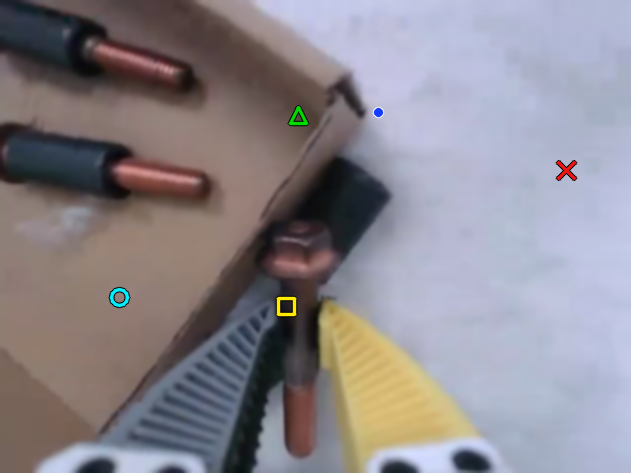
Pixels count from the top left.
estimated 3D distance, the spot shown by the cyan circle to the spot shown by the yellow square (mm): 83
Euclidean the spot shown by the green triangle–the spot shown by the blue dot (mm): 25
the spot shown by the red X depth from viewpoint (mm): 127
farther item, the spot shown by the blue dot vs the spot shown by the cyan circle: spot shown by the cyan circle
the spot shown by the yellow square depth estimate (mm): 117
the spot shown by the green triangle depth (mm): 142
